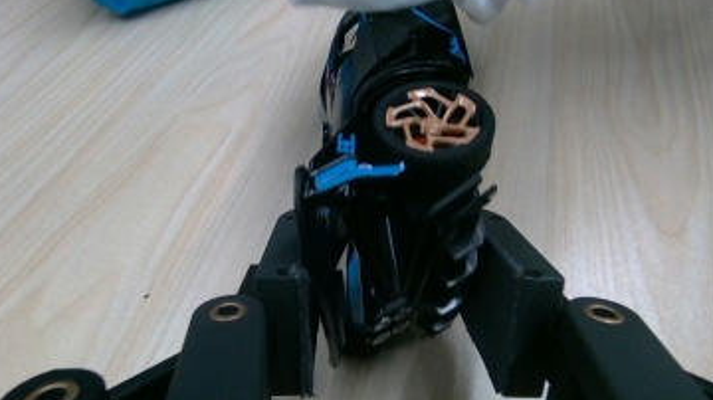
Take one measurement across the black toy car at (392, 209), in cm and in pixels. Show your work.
True span ≈ 6.5 cm
Edges: (389, 335), (399, 10)
Apparent span = √((399 - 389)² + (335 - 10)²) = 325 px
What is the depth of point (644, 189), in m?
0.142
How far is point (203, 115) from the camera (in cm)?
18.6
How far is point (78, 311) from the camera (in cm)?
13.3
